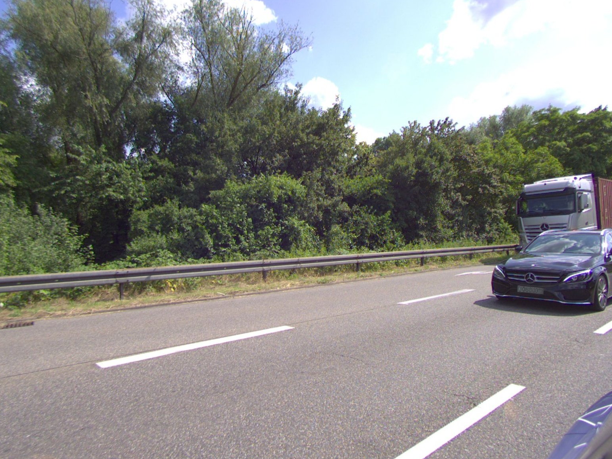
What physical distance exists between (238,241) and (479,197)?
61.3 feet

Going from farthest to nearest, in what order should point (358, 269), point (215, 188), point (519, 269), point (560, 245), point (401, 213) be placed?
point (401, 213)
point (215, 188)
point (358, 269)
point (560, 245)
point (519, 269)

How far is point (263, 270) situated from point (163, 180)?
12.1m

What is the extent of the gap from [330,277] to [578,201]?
1287 cm

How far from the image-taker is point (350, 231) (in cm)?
1934

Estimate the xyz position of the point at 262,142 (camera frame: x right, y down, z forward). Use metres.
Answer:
(-2.27, -4.39, 20.45)

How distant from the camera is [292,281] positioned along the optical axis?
1155cm

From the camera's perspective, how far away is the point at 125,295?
9.28 m

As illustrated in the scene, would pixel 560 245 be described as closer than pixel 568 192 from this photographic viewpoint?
Yes

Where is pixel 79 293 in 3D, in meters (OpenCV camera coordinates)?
(-5.26, 1.44, 8.80)

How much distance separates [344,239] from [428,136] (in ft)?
34.6

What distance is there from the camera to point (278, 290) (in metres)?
10.8

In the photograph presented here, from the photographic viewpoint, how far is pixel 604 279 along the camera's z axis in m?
7.49

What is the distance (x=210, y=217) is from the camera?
1439 centimetres

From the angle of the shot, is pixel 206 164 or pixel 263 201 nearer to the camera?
pixel 263 201

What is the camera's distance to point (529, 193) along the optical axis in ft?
64.9

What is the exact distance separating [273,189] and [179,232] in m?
4.16

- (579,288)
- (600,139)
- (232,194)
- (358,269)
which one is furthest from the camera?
(600,139)

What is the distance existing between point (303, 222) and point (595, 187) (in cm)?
1384

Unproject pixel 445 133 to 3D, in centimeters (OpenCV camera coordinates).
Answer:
(896, -601, 2630)

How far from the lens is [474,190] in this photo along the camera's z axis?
2646cm

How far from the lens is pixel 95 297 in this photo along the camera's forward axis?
8862 mm

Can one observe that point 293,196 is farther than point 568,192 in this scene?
No
